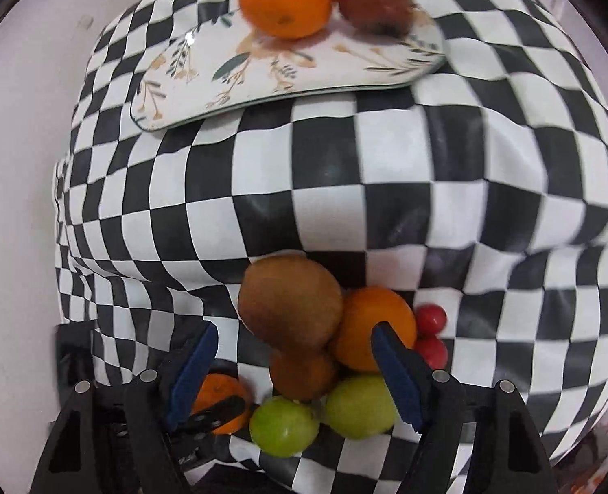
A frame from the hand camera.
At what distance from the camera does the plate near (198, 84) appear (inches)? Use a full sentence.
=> Looking through the camera, the plate near (198, 84) is about 7.0 inches away.
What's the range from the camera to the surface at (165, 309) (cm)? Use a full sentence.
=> In camera coordinates, the surface at (165, 309) has a depth of 22.8 centimeters.
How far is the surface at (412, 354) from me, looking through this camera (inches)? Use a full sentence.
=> Measured from the camera, the surface at (412, 354) is 3.3 inches away.
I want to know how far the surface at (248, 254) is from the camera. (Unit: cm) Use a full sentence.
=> The camera is separated from the surface at (248, 254) by 15.5 centimeters.
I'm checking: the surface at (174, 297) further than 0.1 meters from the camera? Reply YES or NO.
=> YES
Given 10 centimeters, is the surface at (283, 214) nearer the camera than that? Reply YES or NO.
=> NO
